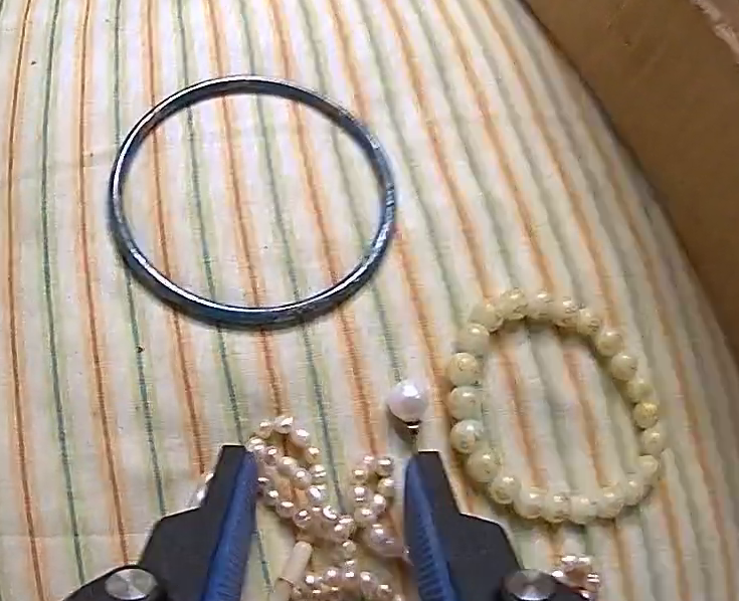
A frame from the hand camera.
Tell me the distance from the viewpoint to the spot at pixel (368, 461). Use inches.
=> Roughly 5.1 in.
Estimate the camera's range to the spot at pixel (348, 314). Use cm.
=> Somewhere near 14.1 cm.
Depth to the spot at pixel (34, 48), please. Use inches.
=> It's about 5.7 in away.
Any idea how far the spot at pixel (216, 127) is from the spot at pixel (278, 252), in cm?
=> Straight line: 3.9 cm.
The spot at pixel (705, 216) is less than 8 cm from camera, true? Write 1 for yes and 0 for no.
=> 0
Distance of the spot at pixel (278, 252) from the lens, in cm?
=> Somewhere near 14.2 cm.
